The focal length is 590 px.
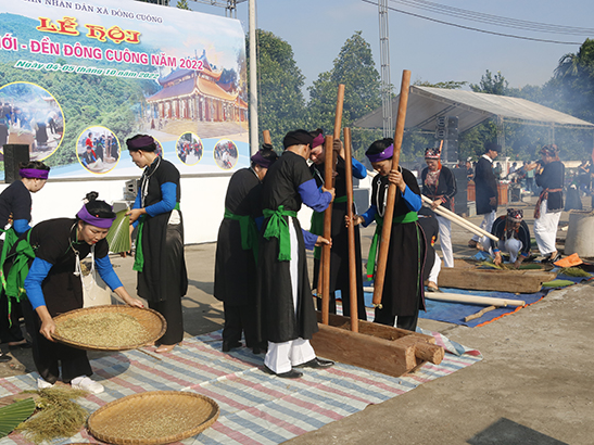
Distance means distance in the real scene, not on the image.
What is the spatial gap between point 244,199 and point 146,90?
8354 mm

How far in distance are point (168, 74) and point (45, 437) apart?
10.5 metres

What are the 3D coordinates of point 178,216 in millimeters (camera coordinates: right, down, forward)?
(-994, -50, 4951)

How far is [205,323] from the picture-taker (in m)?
5.84

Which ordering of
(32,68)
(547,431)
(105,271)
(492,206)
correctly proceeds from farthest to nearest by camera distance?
(32,68) > (492,206) > (105,271) > (547,431)

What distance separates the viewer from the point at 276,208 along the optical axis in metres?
4.22

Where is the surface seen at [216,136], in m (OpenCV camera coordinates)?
(-1.84, -1.97, 13.48)

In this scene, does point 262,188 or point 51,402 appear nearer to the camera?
point 51,402

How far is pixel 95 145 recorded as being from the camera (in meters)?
11.6

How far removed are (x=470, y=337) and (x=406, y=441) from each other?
2.21 meters

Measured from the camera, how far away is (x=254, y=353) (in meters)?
4.75

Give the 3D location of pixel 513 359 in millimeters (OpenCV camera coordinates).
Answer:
(1655, 1053, 4578)

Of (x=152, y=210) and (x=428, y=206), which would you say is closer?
(x=152, y=210)

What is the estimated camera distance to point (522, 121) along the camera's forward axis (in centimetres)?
2002

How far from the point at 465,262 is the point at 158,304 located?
4.75 meters

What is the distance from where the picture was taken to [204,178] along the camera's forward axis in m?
11.7

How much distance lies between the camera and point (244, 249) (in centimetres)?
483

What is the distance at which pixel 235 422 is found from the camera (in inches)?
136

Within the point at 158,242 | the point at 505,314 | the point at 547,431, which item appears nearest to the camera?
the point at 547,431

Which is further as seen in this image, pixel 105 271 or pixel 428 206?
pixel 428 206

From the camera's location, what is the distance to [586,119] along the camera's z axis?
3341 cm

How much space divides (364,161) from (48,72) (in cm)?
3565

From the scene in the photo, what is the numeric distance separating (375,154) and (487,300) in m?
2.52
